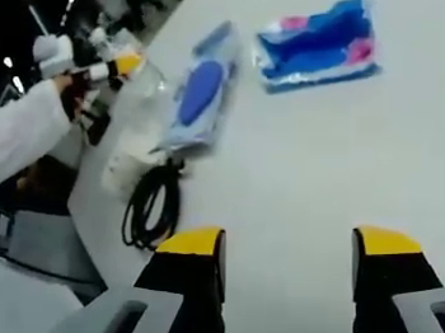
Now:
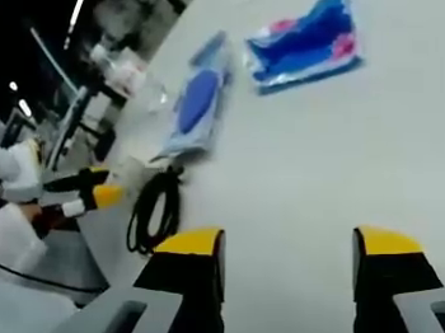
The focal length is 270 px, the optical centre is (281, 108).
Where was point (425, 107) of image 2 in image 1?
[439, 121]
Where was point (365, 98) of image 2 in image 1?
[379, 106]
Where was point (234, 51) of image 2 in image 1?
[242, 44]
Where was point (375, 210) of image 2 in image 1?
[386, 220]
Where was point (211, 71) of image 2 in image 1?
[216, 63]
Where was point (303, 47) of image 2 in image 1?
[316, 47]
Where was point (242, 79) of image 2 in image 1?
[249, 74]
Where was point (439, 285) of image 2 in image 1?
on the gripper
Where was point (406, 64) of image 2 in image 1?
[421, 75]
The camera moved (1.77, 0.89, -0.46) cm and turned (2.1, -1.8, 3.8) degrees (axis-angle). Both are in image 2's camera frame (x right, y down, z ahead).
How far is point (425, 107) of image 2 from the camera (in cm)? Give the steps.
Match in image 1: (439, 121)
Lens distortion: too large to triangulate
Depth ≈ 16.9 cm
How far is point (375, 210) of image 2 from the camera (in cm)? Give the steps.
Match in image 1: (386, 220)
Lens distortion: too large to triangulate
Depth ≈ 15.3 cm
